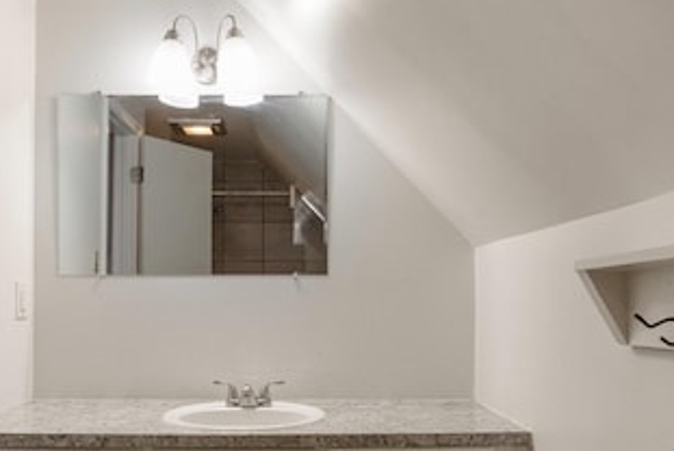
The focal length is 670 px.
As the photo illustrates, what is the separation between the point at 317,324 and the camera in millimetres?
2249

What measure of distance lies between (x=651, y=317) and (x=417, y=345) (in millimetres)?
1188

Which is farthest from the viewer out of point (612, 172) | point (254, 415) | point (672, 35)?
point (254, 415)

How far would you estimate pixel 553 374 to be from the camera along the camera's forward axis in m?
1.57

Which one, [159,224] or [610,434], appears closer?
[610,434]

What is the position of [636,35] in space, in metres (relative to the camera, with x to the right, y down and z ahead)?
(0.37, -0.23, 0.92)

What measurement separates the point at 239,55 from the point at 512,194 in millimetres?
1047

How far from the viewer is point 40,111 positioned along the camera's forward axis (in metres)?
2.27

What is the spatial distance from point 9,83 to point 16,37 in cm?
16

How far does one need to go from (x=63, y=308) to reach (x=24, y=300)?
134mm

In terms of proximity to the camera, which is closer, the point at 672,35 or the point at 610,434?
the point at 672,35

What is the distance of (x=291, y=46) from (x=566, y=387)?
1.33 m

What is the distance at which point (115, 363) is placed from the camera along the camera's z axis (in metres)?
2.18

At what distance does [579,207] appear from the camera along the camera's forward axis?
1.41 m

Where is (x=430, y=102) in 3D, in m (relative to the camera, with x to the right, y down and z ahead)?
(0.21, -0.27, 1.63)

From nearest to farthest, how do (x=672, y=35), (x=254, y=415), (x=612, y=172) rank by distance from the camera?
(x=672, y=35) < (x=612, y=172) < (x=254, y=415)

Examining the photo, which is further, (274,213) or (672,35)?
(274,213)

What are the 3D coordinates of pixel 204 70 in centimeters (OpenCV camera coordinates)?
(-45, -51, 232)

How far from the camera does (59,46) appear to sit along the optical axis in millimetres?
2300

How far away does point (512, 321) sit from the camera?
1.89 m

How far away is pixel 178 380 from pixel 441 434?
93cm

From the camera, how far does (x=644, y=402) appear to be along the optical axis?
115cm

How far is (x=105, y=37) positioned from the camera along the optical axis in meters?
2.33
